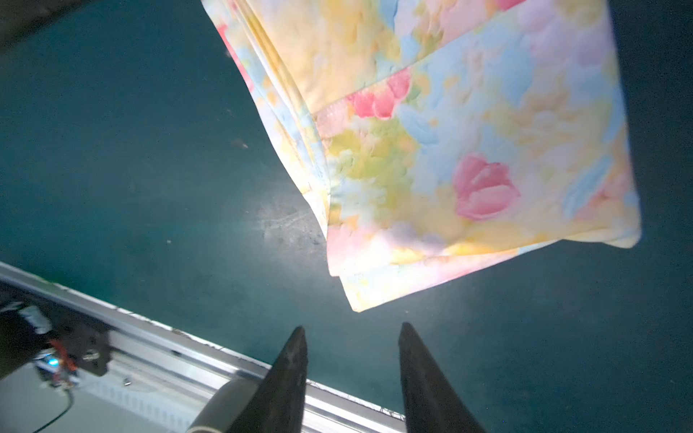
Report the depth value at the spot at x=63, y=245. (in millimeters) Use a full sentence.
From where the picture was taken, the spot at x=63, y=245 is about 263 mm away.

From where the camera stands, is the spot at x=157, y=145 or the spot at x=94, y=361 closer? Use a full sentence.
Depth-wise, of the spot at x=157, y=145 and the spot at x=94, y=361, the nearer is the spot at x=157, y=145.

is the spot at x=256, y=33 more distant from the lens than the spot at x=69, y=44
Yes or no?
No.

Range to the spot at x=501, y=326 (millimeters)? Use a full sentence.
Looking through the camera, the spot at x=501, y=326 is about 188 mm away.

